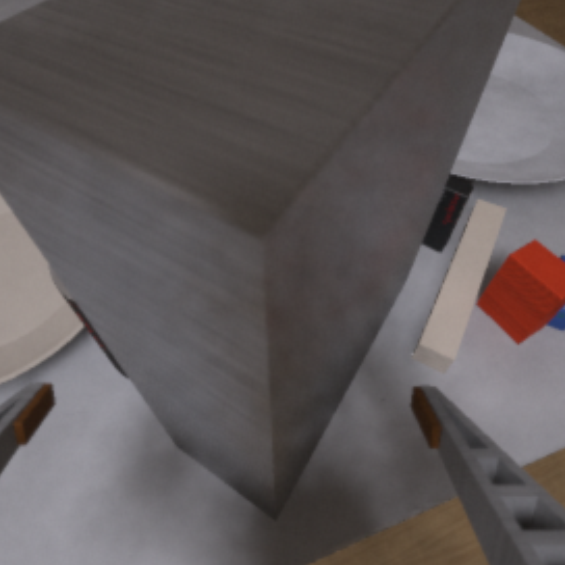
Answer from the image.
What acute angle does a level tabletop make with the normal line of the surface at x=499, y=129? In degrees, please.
90
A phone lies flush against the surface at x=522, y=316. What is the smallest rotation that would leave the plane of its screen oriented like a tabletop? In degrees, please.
90
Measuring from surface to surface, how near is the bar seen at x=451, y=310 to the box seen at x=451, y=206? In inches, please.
0.3
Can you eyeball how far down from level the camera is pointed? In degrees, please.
56
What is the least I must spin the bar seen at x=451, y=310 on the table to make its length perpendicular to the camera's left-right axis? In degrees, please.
29
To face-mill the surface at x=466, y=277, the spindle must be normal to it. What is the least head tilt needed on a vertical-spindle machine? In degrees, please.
0
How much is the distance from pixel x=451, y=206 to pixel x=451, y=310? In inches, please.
3.0
